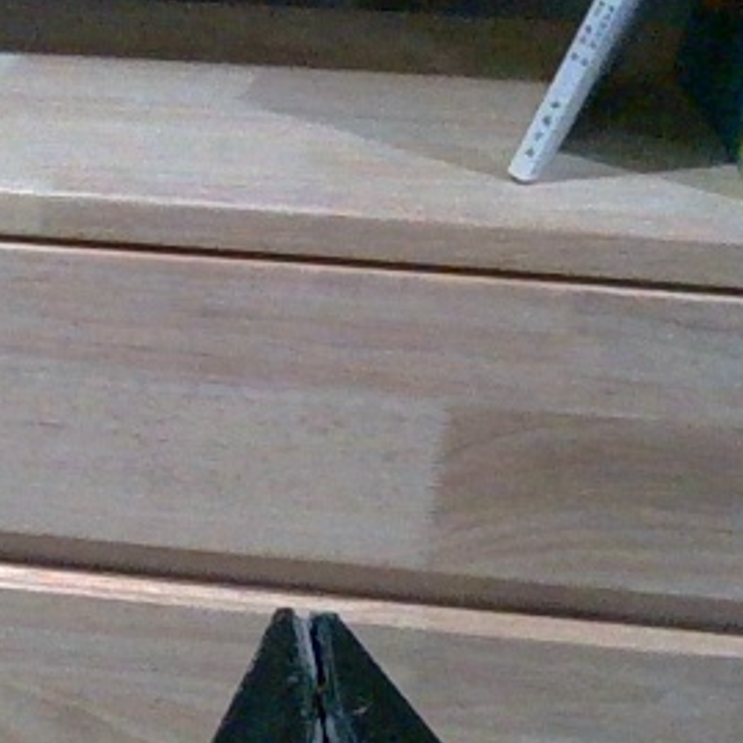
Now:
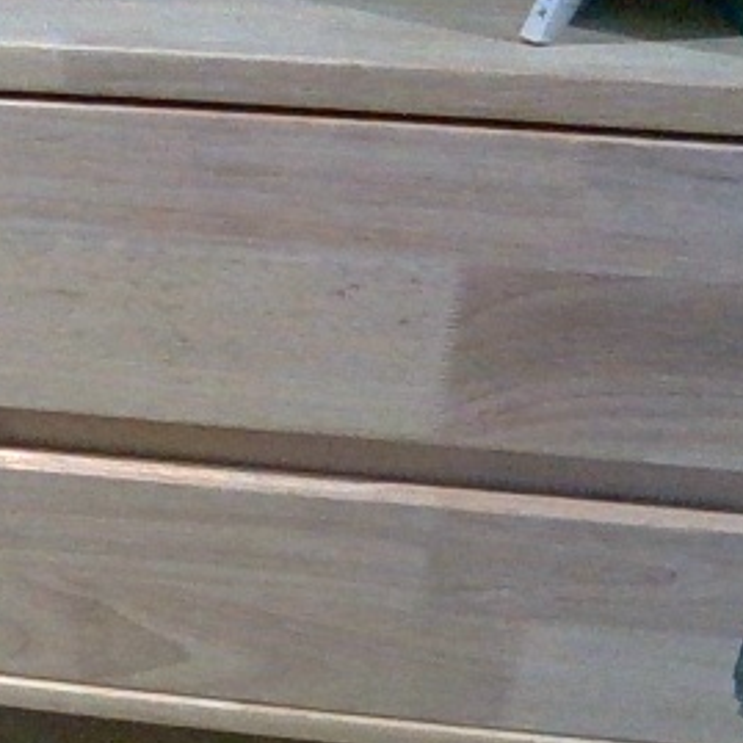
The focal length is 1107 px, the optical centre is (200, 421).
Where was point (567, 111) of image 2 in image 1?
[554, 262]
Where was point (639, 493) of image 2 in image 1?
[627, 614]
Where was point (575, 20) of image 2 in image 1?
[565, 146]
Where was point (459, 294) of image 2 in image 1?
[445, 433]
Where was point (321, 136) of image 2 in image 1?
[304, 283]
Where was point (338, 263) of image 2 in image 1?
[322, 403]
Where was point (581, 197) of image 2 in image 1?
[568, 344]
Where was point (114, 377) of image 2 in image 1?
[96, 504]
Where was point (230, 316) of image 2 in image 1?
[213, 450]
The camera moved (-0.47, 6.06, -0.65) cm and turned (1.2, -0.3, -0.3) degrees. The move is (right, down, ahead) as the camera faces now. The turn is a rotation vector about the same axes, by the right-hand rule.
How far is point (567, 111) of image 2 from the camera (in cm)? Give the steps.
In image 1: (554, 262)
Lens distortion: small
Corrected for the turn = (554, 262) rotated by (-1.2, 0.3, 0.3) degrees = (560, 287)
Shift in y = 287 - 111 = 176 px
Pixels from centre = 287 - 421 = -134 px
Depth = (focal length * move down - pixels from centre * move ahead) / shift = (1107 * 6.06 - (-134) * (-0.65)) / 176 = (6708.42 - 87.1) / 176 = 6621.32 / 176 = 37.6 cm
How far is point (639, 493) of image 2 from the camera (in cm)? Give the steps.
In image 1: (627, 614)
Lens distortion: small
Corrected for the turn = (627, 614) rotated by (-1.2, 0.3, 0.3) degrees = (634, 641)
Shift in y = 641 - 493 = 148 px
Pixels from centre = 641 - 421 = 220 px
Depth = (focal length * move down - pixels from centre * move ahead) / shift = (1107 * 6.06 - 220 * (-0.65)) / 148 = (6708.42 - (-143)) / 148 = 6851.42 / 148 = 46.3 cm
